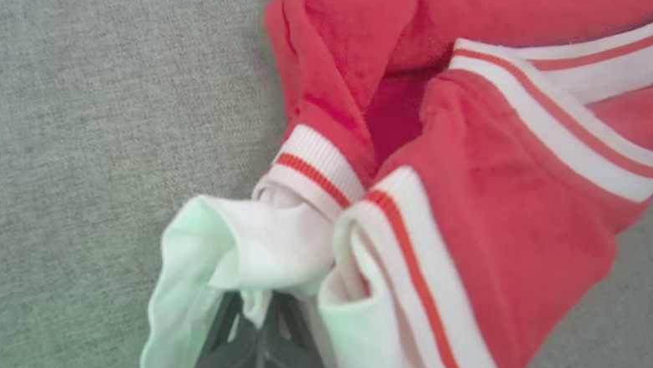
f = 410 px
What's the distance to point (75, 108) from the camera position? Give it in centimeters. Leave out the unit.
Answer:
11.6
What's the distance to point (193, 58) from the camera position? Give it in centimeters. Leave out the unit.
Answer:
13.2
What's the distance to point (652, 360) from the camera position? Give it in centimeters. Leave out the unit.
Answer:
13.8
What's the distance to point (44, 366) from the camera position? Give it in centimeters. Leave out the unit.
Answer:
9.0
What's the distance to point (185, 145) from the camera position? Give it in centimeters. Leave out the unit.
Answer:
12.0
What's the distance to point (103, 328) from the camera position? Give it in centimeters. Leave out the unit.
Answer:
9.7
